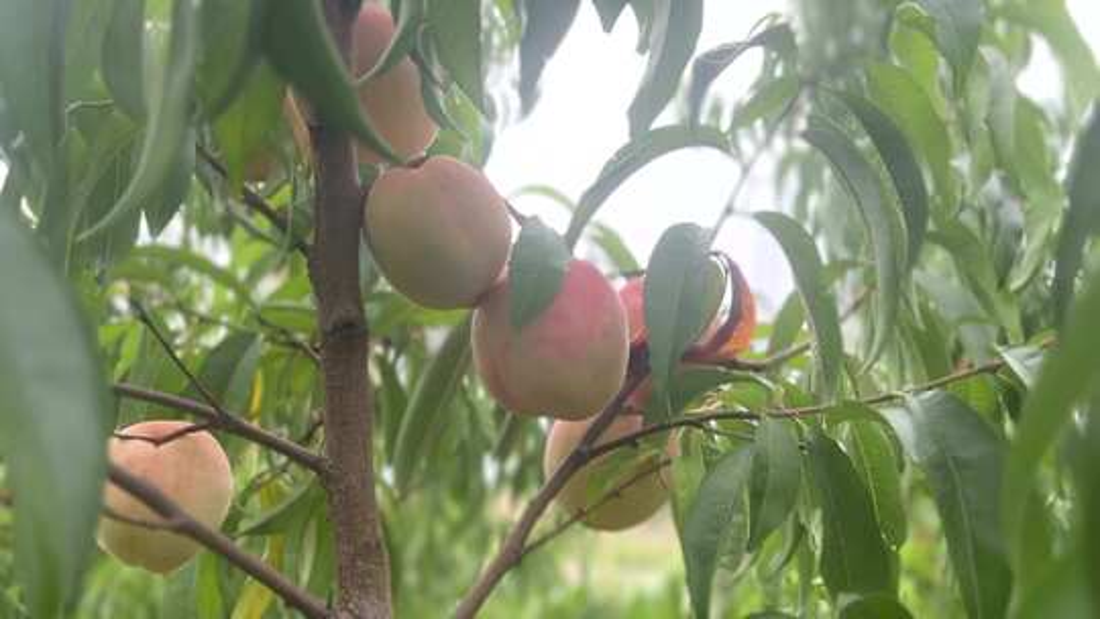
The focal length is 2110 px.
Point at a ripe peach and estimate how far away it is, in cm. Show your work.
Position in the image: (555, 349)
Opposite edges: (481, 375), (624, 322)
Apparent span = sqrt((624 - 481)^2 + (375 - 322)^2) = 153 px
Actual span ≈ 7.1 cm
Depth = focal length * actual span / apparent span = 2110 * 7.1 / 153 = 97.9 cm
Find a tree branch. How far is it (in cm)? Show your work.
Position in the image: (227, 424)
Opposite edges: (115, 383), (324, 463)
Apparent span = sqrt((324 - 115)^2 + (463 - 383)^2) = 224 px
Actual span ≈ 10.0 cm
Depth = focal length * actual span / apparent span = 2110 * 10.0 / 224 = 94.2 cm
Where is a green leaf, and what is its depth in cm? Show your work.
Position in the image: (872, 220)
Opposite edges: (830, 121), (885, 349)
Apparent span = sqrt((885 - 830)^2 + (349 - 121)^2) = 235 px
Actual span ≈ 10.3 cm
Depth = focal length * actual span / apparent span = 2110 * 10.3 / 235 = 92.5 cm
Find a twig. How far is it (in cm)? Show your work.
Position in the image: (791, 412)
Opposite edges: (591, 453), (1003, 367)
Apparent span = sqrt((1003 - 591)^2 + (453 - 367)^2) = 421 px
Actual span ≈ 18.9 cm
Depth = focal length * actual span / apparent span = 2110 * 18.9 / 421 = 94.7 cm
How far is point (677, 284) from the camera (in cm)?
91.0
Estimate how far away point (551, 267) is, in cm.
89.9
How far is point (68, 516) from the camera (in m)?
0.609
